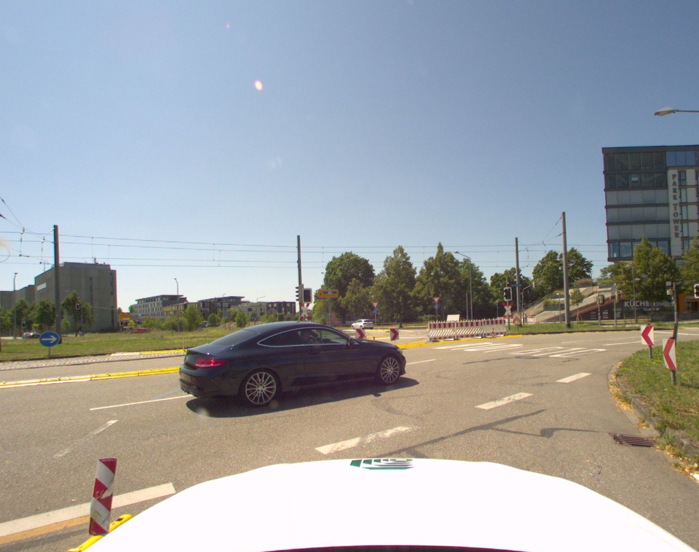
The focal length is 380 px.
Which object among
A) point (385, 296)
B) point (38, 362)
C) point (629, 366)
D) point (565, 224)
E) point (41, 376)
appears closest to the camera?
point (629, 366)

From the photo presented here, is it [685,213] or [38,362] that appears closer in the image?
[38,362]

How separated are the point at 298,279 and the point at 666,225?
6488 cm

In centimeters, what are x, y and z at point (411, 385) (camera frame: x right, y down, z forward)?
(133, 226, 771)

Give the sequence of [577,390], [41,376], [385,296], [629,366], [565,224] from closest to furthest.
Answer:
[577,390] < [629,366] < [41,376] < [565,224] < [385,296]

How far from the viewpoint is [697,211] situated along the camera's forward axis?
201 ft

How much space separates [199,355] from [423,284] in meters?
52.7

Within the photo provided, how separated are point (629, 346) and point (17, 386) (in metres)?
19.8

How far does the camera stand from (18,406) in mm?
7077

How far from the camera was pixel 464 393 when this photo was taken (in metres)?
6.80

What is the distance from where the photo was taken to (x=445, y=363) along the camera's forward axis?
10.9 metres

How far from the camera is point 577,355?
11817mm

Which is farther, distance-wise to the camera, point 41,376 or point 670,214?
point 670,214

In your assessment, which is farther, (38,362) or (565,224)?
(565,224)

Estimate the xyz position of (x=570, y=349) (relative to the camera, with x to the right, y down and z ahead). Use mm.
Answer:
(8564, 2785, 13965)

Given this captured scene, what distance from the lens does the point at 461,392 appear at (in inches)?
274

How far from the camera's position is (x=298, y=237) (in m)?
34.9

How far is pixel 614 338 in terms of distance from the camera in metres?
18.4

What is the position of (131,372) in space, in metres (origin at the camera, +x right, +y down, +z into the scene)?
(-6.23, 2.76, 11.27)

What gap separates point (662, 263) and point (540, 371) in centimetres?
5104

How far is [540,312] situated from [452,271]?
23.6 metres

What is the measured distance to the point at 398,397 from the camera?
6.64 meters

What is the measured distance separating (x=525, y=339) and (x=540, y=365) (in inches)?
408
